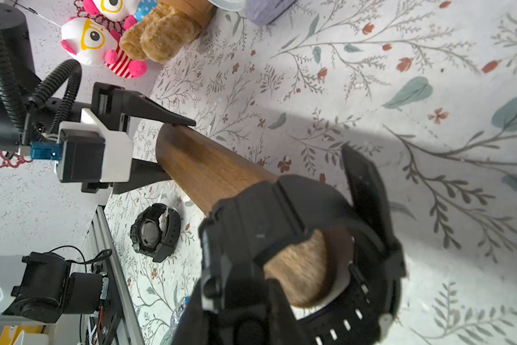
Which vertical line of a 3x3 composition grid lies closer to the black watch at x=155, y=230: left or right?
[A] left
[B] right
A
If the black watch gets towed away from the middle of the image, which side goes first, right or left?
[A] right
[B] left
B
